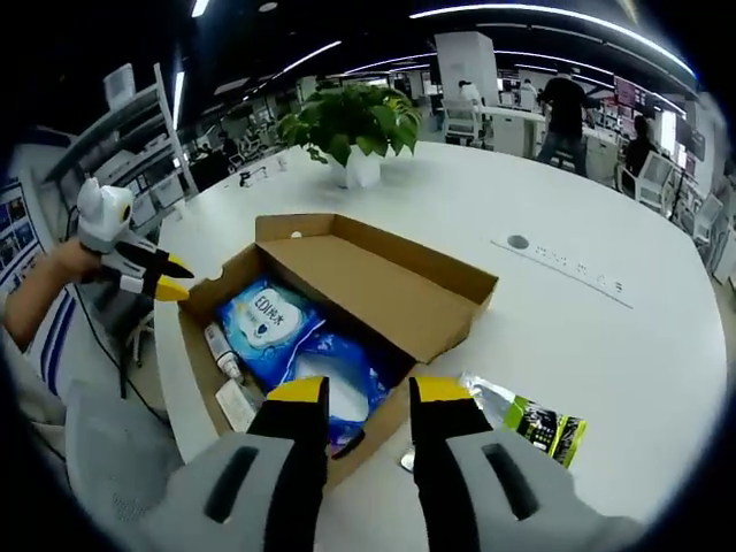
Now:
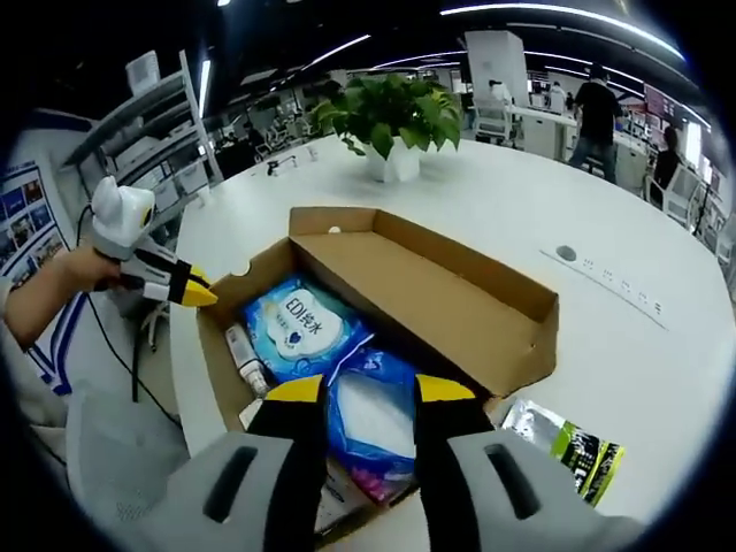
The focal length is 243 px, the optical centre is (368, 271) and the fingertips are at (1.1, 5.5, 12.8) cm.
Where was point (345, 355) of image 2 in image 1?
[301, 339]
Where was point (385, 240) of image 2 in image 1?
[342, 242]
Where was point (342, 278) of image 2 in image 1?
[300, 277]
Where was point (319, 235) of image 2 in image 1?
[282, 240]
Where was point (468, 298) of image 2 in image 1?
[413, 287]
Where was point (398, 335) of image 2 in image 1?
[343, 318]
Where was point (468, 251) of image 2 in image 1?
[415, 246]
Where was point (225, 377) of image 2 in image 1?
[205, 366]
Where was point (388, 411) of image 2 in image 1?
[337, 382]
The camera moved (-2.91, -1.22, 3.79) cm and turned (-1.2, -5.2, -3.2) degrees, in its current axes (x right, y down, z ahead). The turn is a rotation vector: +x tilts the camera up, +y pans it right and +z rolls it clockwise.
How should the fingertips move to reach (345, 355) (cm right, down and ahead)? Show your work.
Same point in image 1: (301, 339)
Lens distortion: small
With the camera's turn undone = (301, 339) rotated by (1.2, 5.2, 3.2) degrees = (321, 329)
Disparity in y = 329 - 355 = -26 px
Pixels from centre = 329 - 271 = 58 px
Depth = (focal length * move down - pixels from centre * move ahead) / disparity = (243 * (-1.22) - 58 * 3.79) / (-26) = (-296.46 - 219.82) / (-26) = -516.28 / (-26) = 19.9 cm
Right of the camera ≈ -2.0 cm
Down from the camera ≈ 7.2 cm
From the fingertips = (right, down, depth) - fingertips = (-2.0, 7.2, 19.9) - (1.1, 5.5, 12.8) = (-3.1, 1.7, 7.1) cm
Between the fingers? no
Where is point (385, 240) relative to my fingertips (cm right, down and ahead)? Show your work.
Same point in image 1: (342, 242)
Lens distortion: small
With the camera's turn undone = (342, 242) rotated by (1.2, 5.2, 3.2) degrees = (366, 236)
Disparity in x = 366 - 385 = -19 px
Pixels from centre = 366 - 368 = -2 px
Depth = (focal length * move right - pixels from centre * move ahead) / disparity = (243 * (-2.91) - (-2) * 3.79) / (-19) = (-707.13 - (-7.58)) / (-19) = -699.55 / (-19) = 36.8 cm
Right of the camera = (x - centre x) * depth / focal length = (385 - 368) * 36.8 / 243 = 2.6 cm
Down from the camera = (y - centre y) * depth / focal length = (240 - 271) * 36.8 / 243 = -4.7 cm
From the fingertips = (right, down, depth) - fingertips = (2.6, -4.7, 36.8) - (1.1, 5.5, 12.8) = (1.5, -10.2, 24.0) cm
Between the fingers? no
